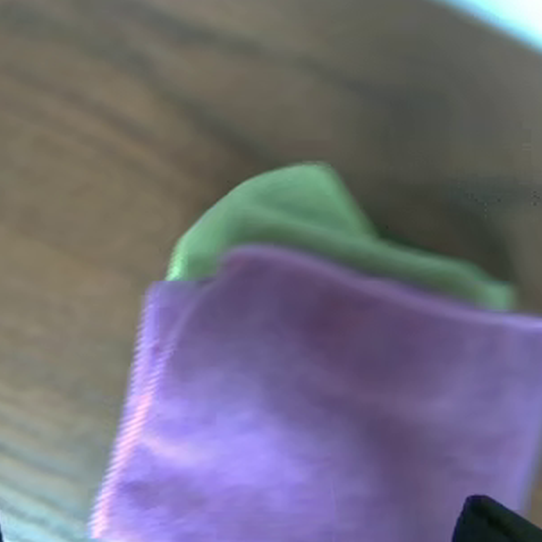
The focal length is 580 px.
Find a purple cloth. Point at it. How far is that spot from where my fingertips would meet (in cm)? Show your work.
Where the fingertips would meet: at (215, 523), depth ≈ 9.5 cm
Purple cloth: at (342, 405), depth ≈ 21.0 cm
Ahead = object depth − fingertip depth = 21.0 − 9.5 = 11.5 cm
Right of the fingertips ≈ 4.5 cm
Down from the fingertips ≈ -0.2 cm
Straight-line distance = √(ahead² + right² + down²) = √(11.5² + 4.5² + (-0.2)²) = 12.4 cm
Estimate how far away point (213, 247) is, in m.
0.24
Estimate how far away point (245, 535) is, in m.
0.21
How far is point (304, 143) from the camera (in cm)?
28.4
